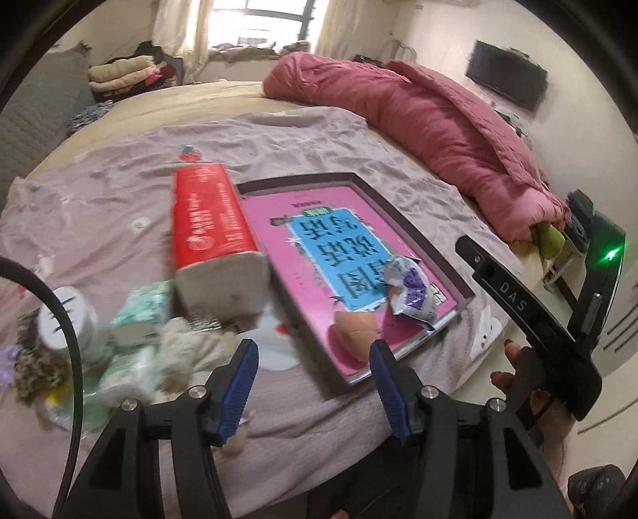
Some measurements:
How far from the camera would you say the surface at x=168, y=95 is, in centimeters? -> The camera is 87.4 cm from the surface at x=168, y=95.
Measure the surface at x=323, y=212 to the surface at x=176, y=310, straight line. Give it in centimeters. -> I'd say 25.4 cm.
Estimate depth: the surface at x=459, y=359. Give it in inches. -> Depth: 10.2 in.
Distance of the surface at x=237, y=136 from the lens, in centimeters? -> I'd estimate 50.6 cm.
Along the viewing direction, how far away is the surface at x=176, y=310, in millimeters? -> That's 208 mm.
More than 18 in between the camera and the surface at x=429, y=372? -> No
